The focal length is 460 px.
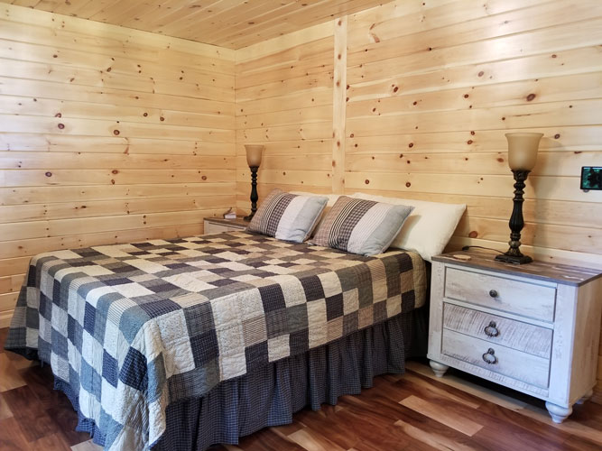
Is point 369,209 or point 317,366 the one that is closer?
point 317,366

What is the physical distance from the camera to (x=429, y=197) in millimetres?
2840

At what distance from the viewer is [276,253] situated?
2584 mm

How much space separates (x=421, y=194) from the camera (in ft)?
9.44

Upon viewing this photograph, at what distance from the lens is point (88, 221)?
3.43 m

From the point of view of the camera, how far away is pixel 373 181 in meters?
3.15

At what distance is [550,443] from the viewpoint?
189 cm

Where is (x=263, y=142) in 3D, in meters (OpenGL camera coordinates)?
(-0.32, 0.70, -3.94)

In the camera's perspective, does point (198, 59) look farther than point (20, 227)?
Yes

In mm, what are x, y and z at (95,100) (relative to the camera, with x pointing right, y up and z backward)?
(-1499, 911, -3367)

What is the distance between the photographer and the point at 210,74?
3996 mm

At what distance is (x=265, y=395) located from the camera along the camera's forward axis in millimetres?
1961

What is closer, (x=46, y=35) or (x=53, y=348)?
(x=53, y=348)

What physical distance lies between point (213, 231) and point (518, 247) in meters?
2.44

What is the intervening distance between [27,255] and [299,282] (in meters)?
2.19

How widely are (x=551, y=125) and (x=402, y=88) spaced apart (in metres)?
0.93

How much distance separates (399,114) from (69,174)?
234cm

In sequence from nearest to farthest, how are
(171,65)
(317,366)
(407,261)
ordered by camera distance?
(317,366) < (407,261) < (171,65)

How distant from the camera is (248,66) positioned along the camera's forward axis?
13.2 ft

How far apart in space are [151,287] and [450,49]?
2.10 metres

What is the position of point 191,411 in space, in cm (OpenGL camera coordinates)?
(-41, -70, -174)

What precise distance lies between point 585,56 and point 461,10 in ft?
2.41

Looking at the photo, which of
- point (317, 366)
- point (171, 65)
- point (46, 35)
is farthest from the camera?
point (171, 65)
